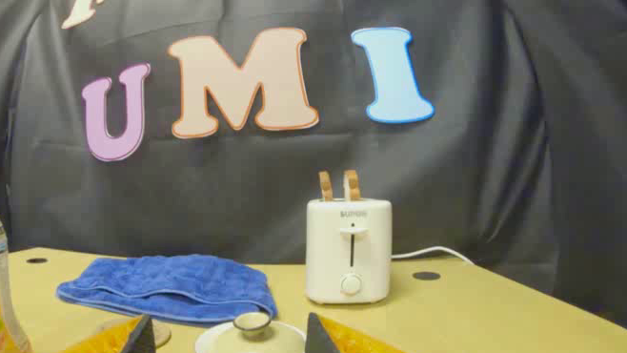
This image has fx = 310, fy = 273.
**Question:** Find the real distance, not the image one, between the folded blue towel located at column 171, row 285 and the white toaster located at column 348, row 247. In millimetres, please. Roughly is fine.
**Answer:** 255 mm

**Question:** camera to the spot at pixel column 257, row 186 distance pls
In millimetres, please. Roughly is fine.
**Answer:** 730 mm

**Question:** farther from camera: the spot at pixel column 329, row 315 than the spot at pixel column 275, row 229?
**Answer:** no

